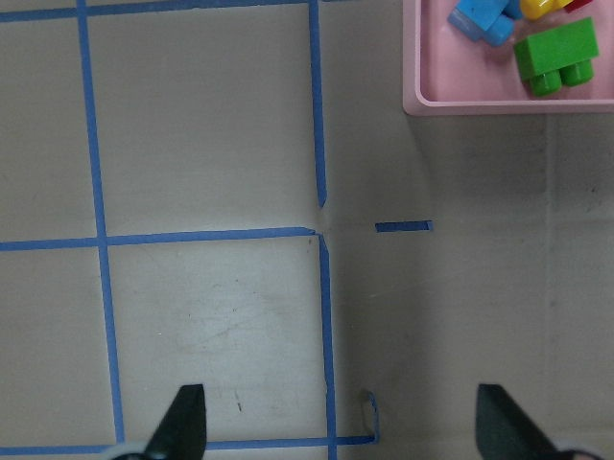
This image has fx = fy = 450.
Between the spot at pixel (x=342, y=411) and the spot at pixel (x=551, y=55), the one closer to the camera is the spot at pixel (x=551, y=55).
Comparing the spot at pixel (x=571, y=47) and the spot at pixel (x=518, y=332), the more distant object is the spot at pixel (x=518, y=332).
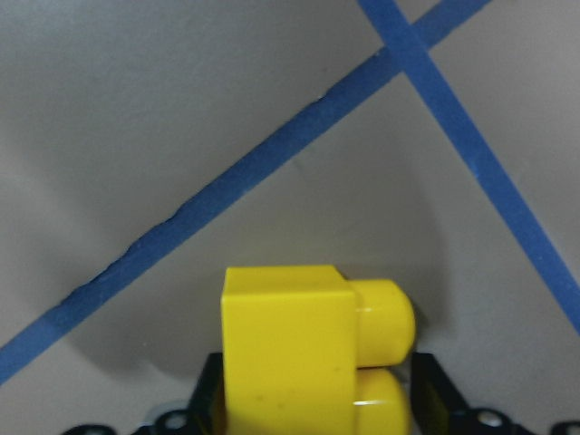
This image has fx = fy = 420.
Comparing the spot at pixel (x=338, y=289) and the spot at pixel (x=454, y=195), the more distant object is the spot at pixel (x=454, y=195).
